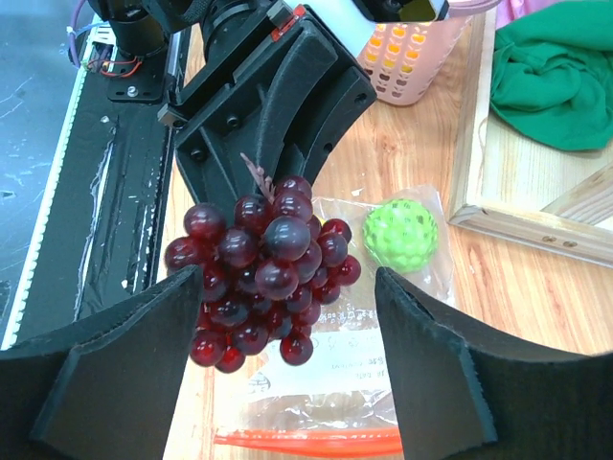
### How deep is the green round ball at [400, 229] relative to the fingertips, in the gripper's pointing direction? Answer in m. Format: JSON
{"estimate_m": 0.148}

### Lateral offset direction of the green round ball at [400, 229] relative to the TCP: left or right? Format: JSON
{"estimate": "right"}

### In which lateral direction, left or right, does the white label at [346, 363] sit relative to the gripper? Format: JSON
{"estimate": "right"}

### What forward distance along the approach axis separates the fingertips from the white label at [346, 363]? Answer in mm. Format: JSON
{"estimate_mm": 25}

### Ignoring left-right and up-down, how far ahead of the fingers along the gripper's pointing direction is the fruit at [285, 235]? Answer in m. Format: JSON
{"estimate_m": 0.009}

